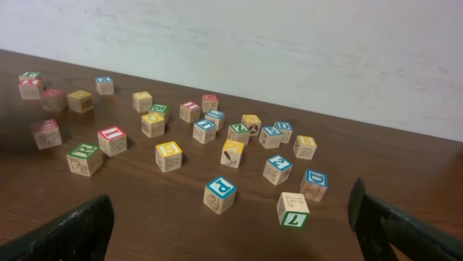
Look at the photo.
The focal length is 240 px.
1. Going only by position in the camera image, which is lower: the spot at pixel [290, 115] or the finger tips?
The finger tips are lower in the camera image.
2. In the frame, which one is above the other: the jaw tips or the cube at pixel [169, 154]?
In the frame, the cube at pixel [169, 154] is above the jaw tips.
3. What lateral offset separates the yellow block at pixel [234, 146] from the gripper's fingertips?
Seen from the wrist camera, the yellow block at pixel [234, 146] is offset from the fingertips by 0.6 centimetres right.
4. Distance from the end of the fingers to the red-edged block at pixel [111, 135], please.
The red-edged block at pixel [111, 135] sits 31.0 centimetres from the gripper's fingertips.
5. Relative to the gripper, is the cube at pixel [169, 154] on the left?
yep
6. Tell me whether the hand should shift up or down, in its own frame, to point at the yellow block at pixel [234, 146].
To aim directly at the yellow block at pixel [234, 146], the end effector must shift, in its own frame, down.
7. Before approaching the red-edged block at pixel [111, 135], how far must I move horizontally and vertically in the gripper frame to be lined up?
The in-plane displacement from the gripper axis to the red-edged block at pixel [111, 135] amounts to 17.7 centimetres left and 8.2 centimetres down.
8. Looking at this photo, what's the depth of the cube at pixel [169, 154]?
Relative to the camera, the cube at pixel [169, 154] sits at a depth of 33.4 centimetres.
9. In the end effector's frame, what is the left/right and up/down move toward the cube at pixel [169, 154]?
To line the gripper up with the cube at pixel [169, 154] in its own frame, it should move 8.6 centimetres left and 10.0 centimetres down.
